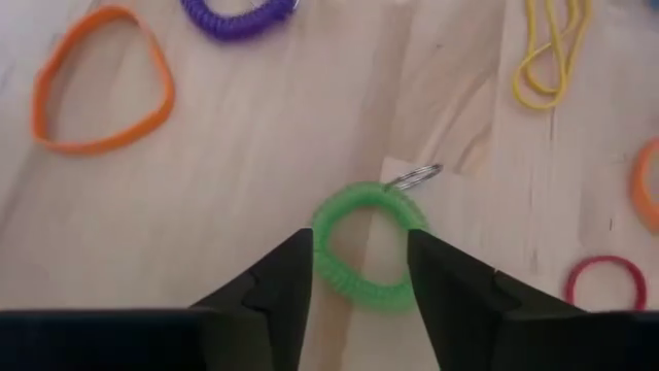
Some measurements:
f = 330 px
range to the purple coil at (234, 27) from gripper tips: 0.110 m
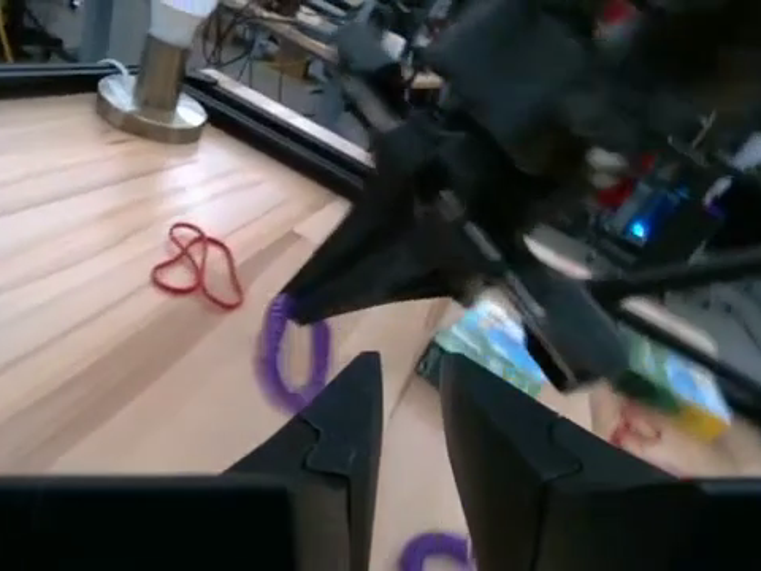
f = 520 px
range to the purple coil at (438, 544) from gripper tips: 0.164 m
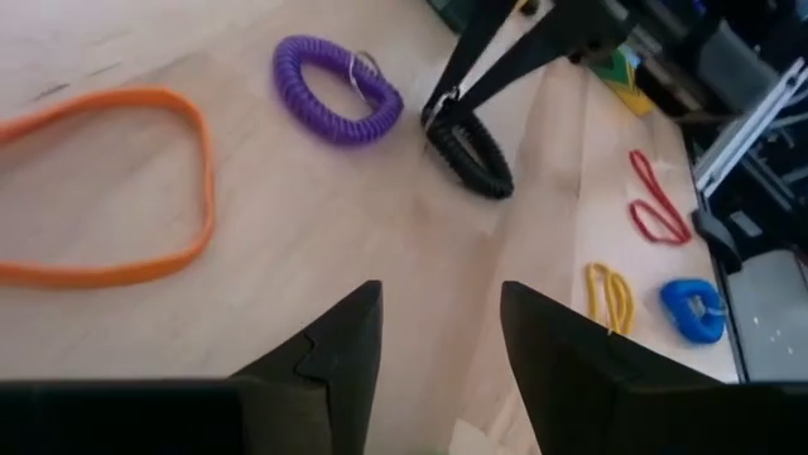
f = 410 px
range to the black coil at (486, 177) from gripper tips: 0.094 m
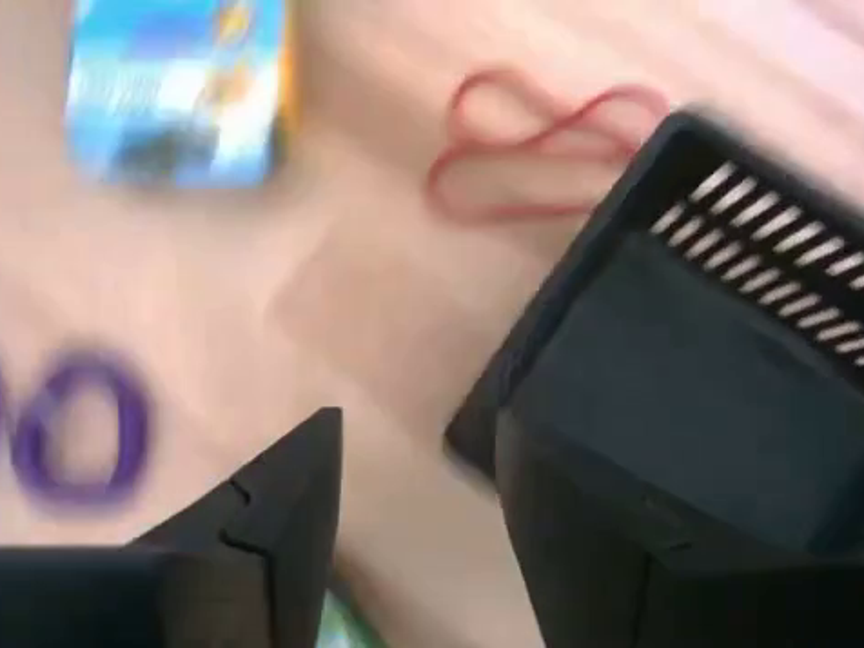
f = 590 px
range to the purple coil at (86, 365) from gripper tips: 0.154 m
